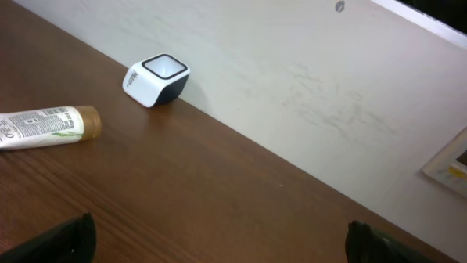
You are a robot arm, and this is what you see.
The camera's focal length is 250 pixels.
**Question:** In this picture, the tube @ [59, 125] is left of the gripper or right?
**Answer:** left

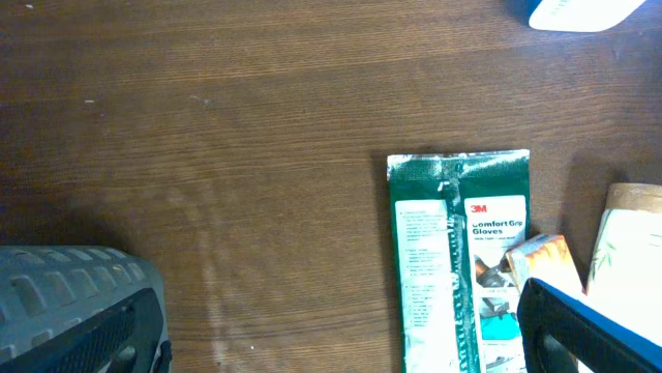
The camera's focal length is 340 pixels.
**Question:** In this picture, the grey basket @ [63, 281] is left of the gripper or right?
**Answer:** left

